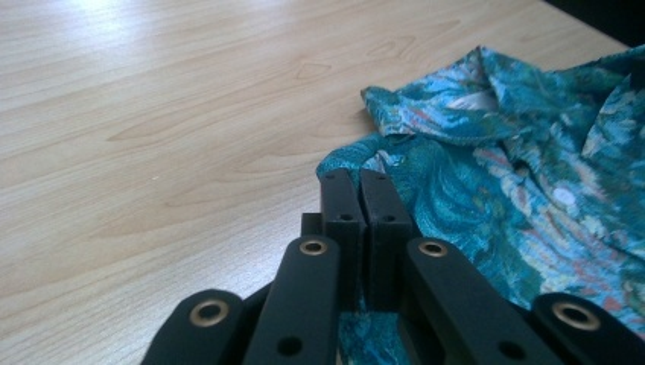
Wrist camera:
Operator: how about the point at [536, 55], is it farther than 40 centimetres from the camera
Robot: nope
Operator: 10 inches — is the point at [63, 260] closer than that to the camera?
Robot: yep
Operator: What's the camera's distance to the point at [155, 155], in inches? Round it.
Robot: It's 7 inches away.
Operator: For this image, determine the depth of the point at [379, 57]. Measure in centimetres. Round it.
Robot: Somewhere near 27 centimetres.
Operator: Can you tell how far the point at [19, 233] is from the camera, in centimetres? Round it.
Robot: Estimated at 14 centimetres.
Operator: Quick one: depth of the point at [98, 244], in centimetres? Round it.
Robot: Around 15 centimetres.
